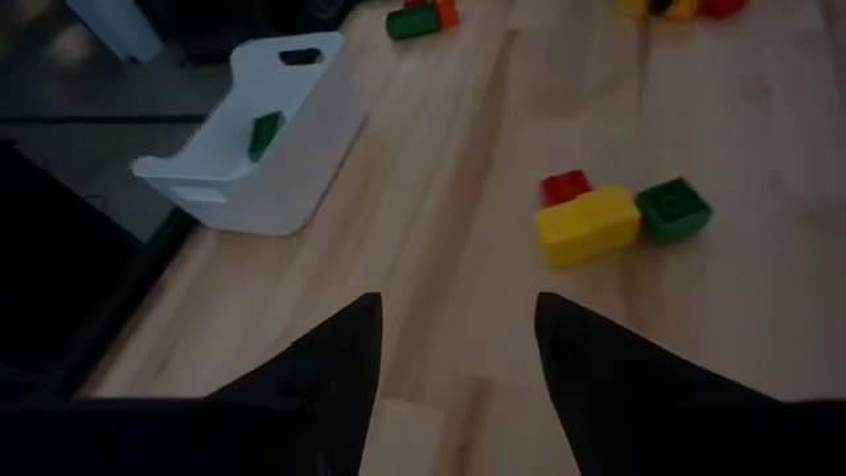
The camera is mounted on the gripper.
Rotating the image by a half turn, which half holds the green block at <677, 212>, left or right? Left.
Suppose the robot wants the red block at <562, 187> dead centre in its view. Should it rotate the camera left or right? Right.
